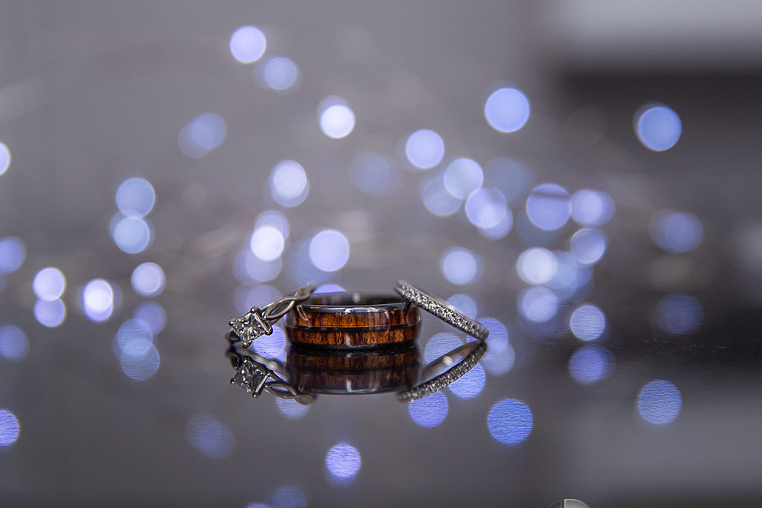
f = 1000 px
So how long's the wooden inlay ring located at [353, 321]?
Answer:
1 in
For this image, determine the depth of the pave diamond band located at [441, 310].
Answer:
7 in
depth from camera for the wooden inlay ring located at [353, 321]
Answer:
7 in
